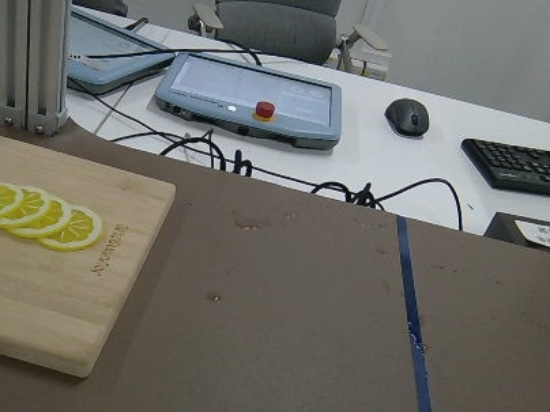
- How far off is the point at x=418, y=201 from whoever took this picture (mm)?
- About 942 millimetres.
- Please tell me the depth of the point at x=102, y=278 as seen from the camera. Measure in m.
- About 0.464 metres.
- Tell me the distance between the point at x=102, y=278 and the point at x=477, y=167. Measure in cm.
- About 78.6 centimetres.
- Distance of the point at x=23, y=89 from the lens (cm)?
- About 60.8 centimetres.
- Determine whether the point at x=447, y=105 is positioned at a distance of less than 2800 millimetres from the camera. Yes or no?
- Yes.
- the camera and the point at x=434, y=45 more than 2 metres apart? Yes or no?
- Yes.
